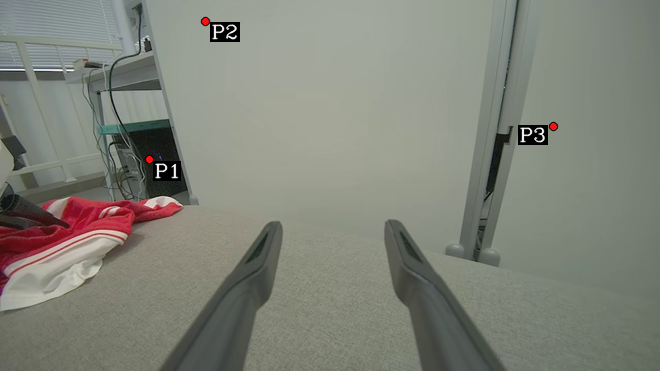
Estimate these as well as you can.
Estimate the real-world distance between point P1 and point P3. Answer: About 79.9 inches
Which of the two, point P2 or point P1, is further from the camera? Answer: Point P1
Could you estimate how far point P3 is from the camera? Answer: About 16.8 inches
